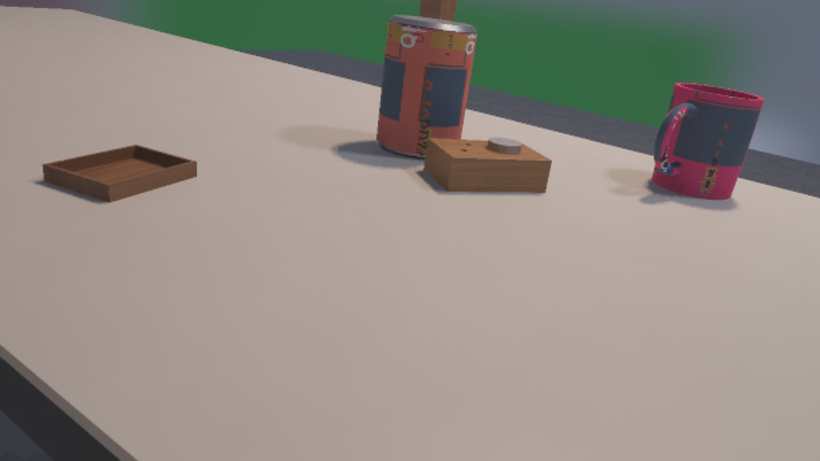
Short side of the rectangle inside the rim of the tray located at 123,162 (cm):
4.8 cm
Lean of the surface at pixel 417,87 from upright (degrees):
0 degrees
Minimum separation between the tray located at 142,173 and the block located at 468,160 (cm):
16.9 cm
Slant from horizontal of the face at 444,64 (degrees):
90 degrees
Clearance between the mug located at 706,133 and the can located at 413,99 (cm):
15.7 cm
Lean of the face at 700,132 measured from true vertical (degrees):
1 degree
